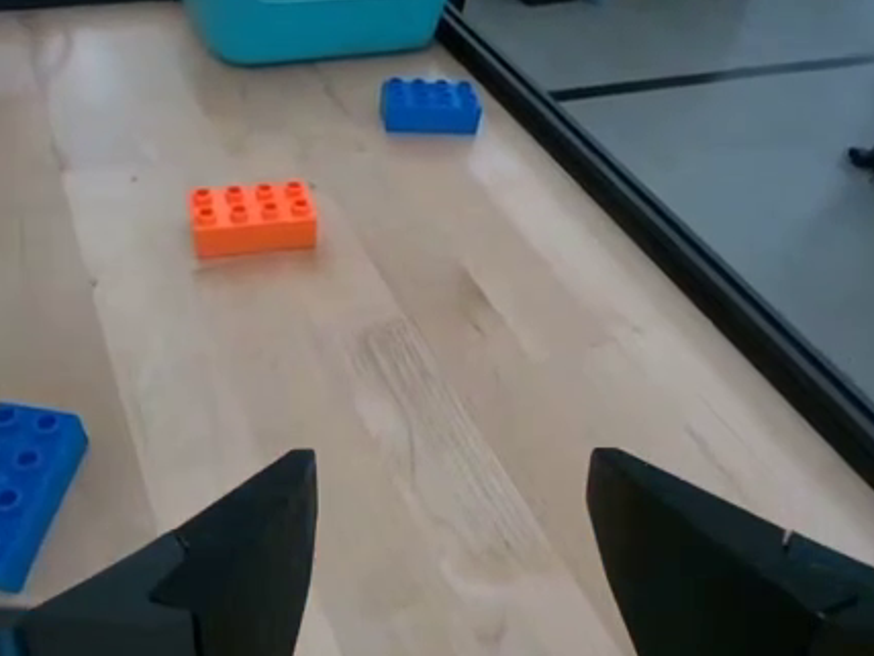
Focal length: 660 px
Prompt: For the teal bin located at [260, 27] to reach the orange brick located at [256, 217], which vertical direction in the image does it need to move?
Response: Down.

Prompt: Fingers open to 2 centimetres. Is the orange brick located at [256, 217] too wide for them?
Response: Yes.

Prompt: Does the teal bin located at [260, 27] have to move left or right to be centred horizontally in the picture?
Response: Right.

